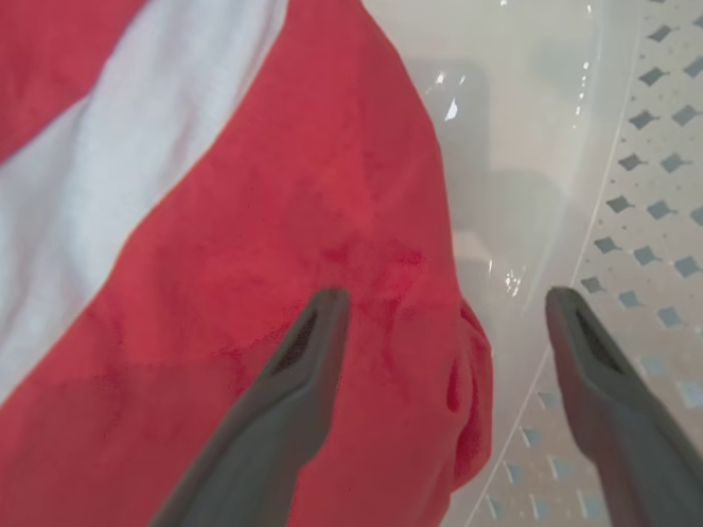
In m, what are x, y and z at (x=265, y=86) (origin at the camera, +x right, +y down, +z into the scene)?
(-0.021, -0.045, 0.139)

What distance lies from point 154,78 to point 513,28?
0.332ft

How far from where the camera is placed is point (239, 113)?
0.14 meters

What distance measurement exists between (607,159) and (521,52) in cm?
4.6

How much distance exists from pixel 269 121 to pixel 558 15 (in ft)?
0.30

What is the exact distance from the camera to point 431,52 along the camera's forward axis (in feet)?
0.51

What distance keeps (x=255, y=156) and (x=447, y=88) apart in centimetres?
6.2

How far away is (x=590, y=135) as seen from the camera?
14.4 centimetres

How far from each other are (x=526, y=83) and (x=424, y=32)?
0.114 ft

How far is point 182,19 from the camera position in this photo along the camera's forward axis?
139mm

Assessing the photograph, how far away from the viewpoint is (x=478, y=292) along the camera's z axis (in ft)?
0.54

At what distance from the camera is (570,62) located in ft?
0.49

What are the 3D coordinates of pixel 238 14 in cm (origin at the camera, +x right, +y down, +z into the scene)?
(-2.8, -6.4, 14.1)

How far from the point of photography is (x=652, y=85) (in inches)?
4.56

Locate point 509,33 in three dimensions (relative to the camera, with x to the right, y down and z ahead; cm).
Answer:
(4.8, -7.1, 15.3)

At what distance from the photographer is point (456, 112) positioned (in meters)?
0.16

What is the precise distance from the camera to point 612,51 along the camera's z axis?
135mm
